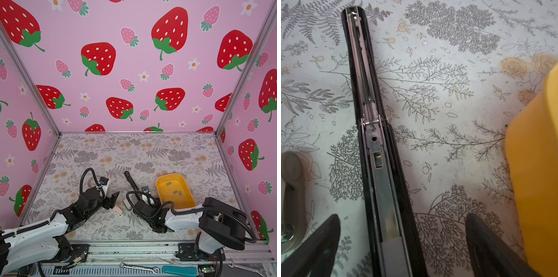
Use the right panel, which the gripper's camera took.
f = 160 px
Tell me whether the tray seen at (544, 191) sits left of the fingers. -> nope
